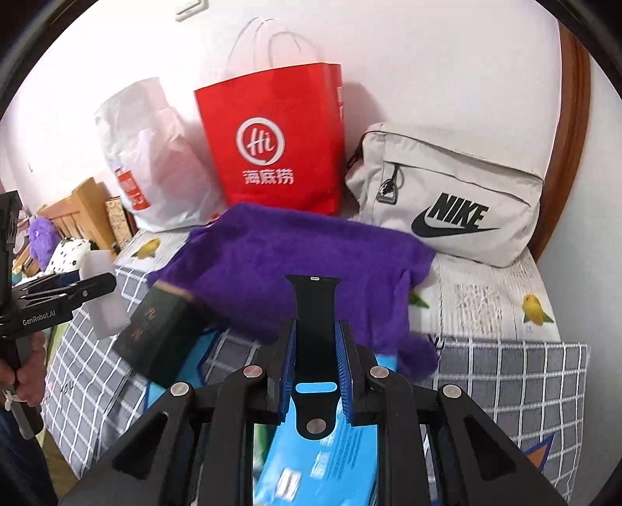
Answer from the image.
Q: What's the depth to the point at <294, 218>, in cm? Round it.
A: The image puts the point at <294, 218> at a depth of 40 cm.
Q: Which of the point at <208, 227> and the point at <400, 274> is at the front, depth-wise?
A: Of the point at <208, 227> and the point at <400, 274>, the one in front from the camera's view is the point at <400, 274>.
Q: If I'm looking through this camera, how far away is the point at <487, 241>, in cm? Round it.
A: From where the picture was taken, the point at <487, 241> is about 30 cm away.
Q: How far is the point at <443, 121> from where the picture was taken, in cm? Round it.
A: The distance between the lens and the point at <443, 121> is 35 cm.
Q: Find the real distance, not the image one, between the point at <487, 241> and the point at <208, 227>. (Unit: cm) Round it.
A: A string stretched from the point at <487, 241> to the point at <208, 227> would measure 46 cm.
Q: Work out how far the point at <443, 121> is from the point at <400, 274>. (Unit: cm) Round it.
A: Going straight from the point at <443, 121> to the point at <400, 274> covers 32 cm.
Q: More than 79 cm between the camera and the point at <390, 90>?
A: No.
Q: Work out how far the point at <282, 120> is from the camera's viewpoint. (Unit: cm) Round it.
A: From where the picture was taken, the point at <282, 120> is about 31 cm away.
